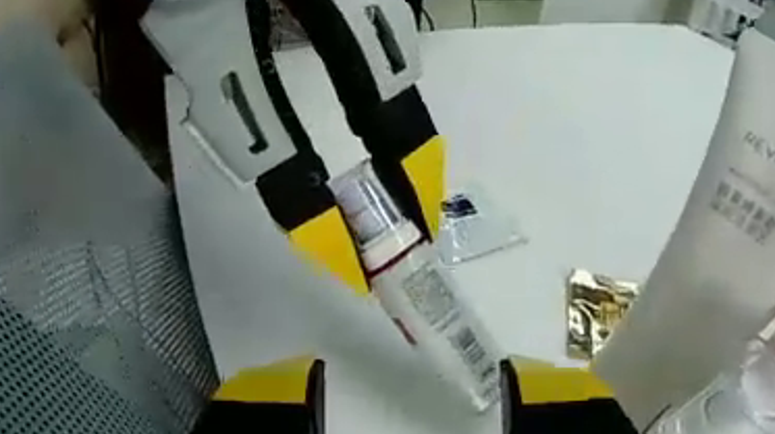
Measured side to side, is the small bottle at pixel column 410, row 281 larger than 1 cm? Yes.
How do the white tube at pixel column 728, row 291 and the small bottle at pixel column 410, row 281 compare, which is closer to the camera? The white tube.
